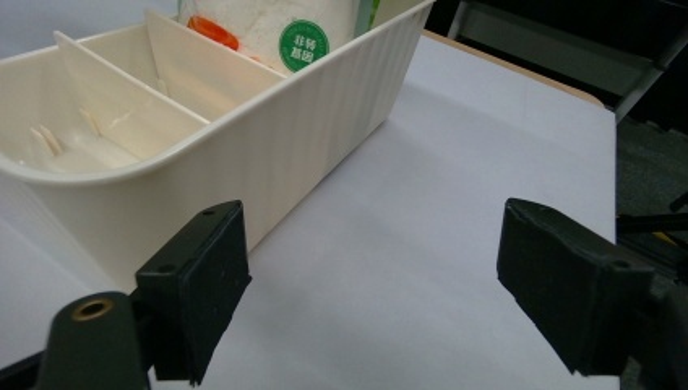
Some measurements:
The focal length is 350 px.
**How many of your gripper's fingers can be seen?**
Two of my gripper's fingers can be seen.

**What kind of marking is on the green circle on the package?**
White Chinese characters

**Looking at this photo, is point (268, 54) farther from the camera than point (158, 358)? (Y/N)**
Y

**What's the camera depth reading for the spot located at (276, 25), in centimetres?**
18.7

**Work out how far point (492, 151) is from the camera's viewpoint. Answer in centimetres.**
27.8

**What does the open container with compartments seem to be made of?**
Plastic

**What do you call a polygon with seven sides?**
A heptagon

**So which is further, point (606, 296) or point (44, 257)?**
point (44, 257)

